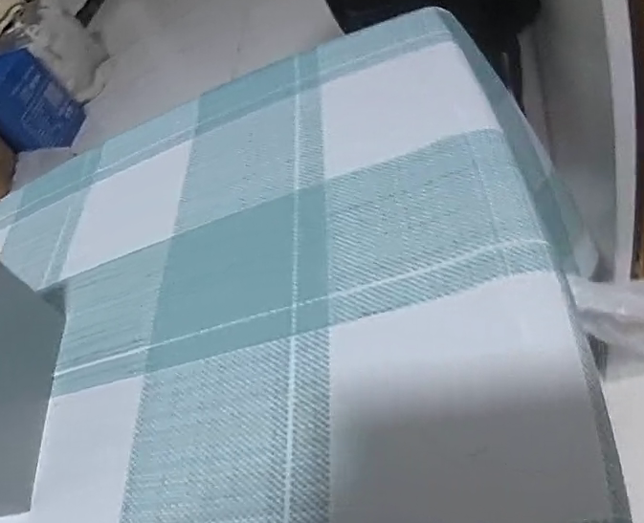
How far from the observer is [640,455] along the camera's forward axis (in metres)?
0.49

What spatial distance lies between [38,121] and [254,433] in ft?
4.45

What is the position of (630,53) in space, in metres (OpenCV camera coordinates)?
(0.173, -0.124, 0.285)

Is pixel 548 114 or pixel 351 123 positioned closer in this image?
pixel 351 123

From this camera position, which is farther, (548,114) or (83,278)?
(548,114)

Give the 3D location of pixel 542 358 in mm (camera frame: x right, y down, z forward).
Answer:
(60, 24, 151)

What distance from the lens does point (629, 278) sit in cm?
42.9

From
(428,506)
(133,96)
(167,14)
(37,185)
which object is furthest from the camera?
(167,14)

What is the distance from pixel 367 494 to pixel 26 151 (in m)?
1.33

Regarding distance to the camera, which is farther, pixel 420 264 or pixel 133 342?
pixel 133 342

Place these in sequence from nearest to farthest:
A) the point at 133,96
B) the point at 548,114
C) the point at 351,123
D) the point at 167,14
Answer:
the point at 351,123, the point at 548,114, the point at 133,96, the point at 167,14

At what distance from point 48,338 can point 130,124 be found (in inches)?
47.00

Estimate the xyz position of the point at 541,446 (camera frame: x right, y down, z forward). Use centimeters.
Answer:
(5.6, 4.4, 13.6)

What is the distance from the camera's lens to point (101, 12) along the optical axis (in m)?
2.14

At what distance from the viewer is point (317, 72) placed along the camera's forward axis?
296 mm

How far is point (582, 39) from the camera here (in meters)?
0.34

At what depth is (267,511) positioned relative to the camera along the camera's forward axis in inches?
6.04

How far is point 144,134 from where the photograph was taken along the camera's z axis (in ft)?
1.10

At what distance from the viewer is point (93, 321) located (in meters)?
0.24

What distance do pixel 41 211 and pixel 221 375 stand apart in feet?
0.69

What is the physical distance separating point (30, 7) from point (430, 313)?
1.55 metres

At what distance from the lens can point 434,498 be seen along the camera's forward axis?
13.8 centimetres

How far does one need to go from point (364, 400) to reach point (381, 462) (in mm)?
21
